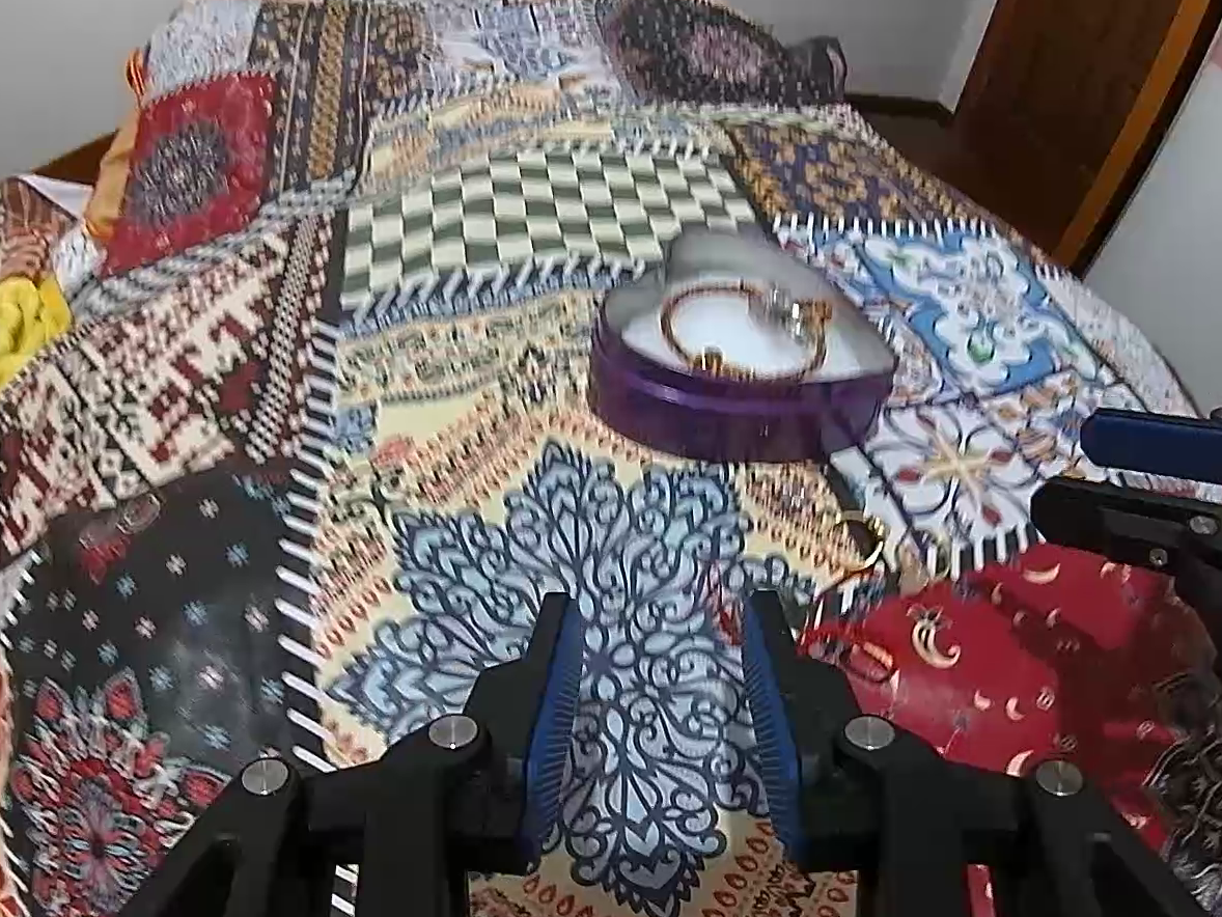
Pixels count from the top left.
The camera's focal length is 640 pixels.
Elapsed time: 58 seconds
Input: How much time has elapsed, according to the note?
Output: 58 seconds
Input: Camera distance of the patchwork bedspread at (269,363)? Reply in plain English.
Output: Estimated at 21.5 centimeters.
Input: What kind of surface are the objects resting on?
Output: A colourful patchwork-patterned cloth
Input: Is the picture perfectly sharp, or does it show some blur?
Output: It shows some blur
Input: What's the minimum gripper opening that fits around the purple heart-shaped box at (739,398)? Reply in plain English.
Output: Probably around 9.9 centimeters.
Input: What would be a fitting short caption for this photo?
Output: Robot gripper near a heart-shaped box
